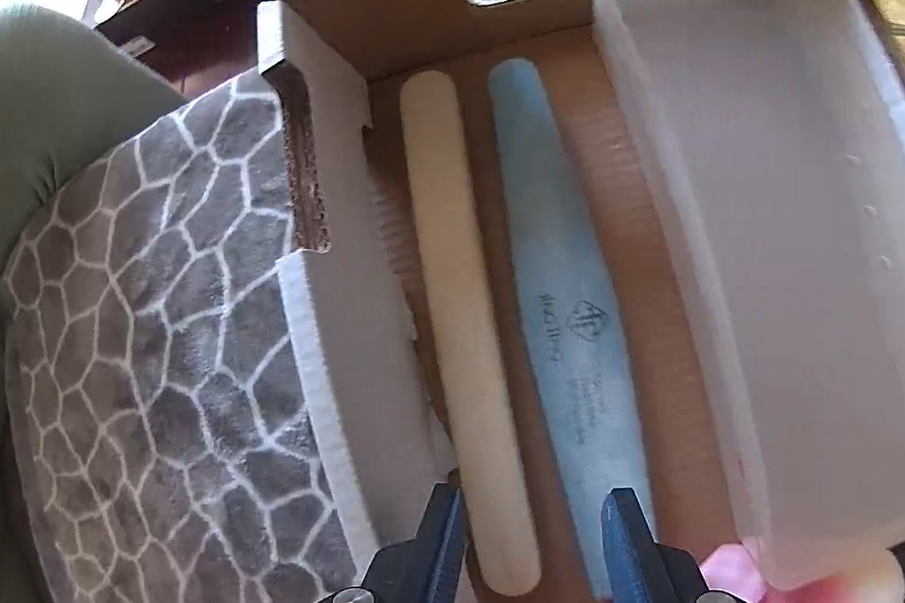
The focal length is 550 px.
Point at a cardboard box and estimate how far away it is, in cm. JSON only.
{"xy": [315, 267], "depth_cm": 12.0}
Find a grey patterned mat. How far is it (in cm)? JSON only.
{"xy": [173, 338], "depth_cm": 19.0}
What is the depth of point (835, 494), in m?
0.131
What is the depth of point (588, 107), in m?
0.172
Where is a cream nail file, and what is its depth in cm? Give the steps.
Location: (468, 338)
Edge pixels: (434, 340), (497, 329)
Span in pixels = √((497 - 434)² + (340 - 329)²) = 64 px
Actual span ≈ 2.0 cm
Distance from the camera = focal length · actual span / span in pixels = 550 · 2.0 / 64 = 17.2 cm
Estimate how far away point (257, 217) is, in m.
0.187
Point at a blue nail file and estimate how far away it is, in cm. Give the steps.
Location: (572, 338)
Edge pixels: (524, 337), (618, 314)
Span in pixels = √((618 - 524)² + (337 - 314)²) = 97 px
Actual span ≈ 2.9 cm
Distance from the camera = focal length · actual span / span in pixels = 550 · 2.9 / 97 = 16.4 cm
